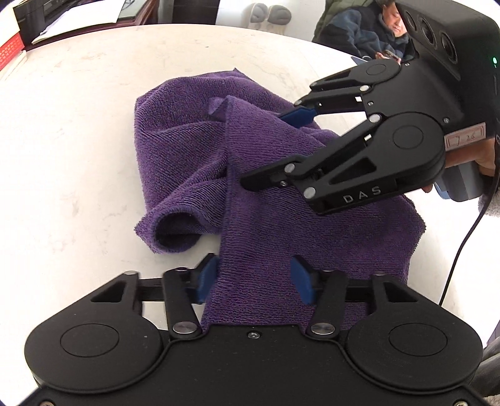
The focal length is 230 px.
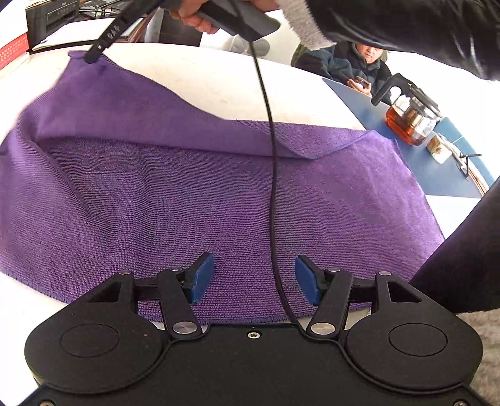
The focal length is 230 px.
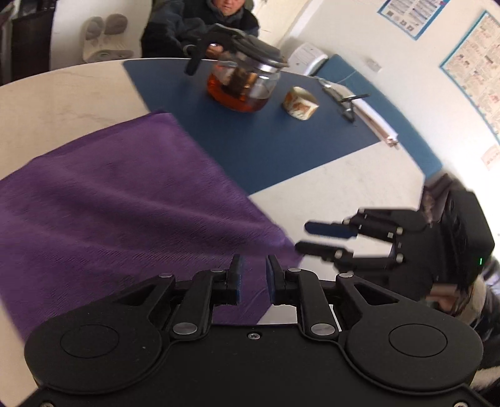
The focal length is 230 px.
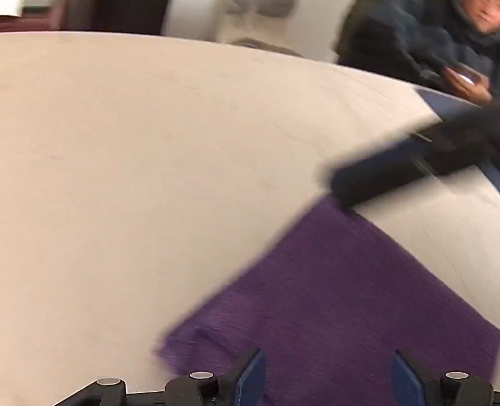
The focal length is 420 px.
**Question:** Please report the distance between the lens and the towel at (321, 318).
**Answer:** 22.7cm

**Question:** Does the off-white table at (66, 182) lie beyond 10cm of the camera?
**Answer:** yep

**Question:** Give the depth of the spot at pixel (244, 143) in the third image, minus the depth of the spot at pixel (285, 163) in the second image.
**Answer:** 9.5cm

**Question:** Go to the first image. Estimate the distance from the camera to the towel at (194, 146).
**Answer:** 16.7cm

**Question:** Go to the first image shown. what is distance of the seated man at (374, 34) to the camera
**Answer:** 78.2cm

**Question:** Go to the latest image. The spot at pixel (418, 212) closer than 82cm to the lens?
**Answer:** yep

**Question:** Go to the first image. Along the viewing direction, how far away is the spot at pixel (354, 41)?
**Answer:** 81.6cm

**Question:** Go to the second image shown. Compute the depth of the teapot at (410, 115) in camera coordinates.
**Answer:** 42.5cm

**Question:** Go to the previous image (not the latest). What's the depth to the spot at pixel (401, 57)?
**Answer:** 169.4cm

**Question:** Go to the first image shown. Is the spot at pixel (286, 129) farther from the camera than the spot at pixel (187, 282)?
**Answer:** yep

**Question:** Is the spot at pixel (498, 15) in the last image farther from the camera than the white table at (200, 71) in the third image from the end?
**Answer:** yep

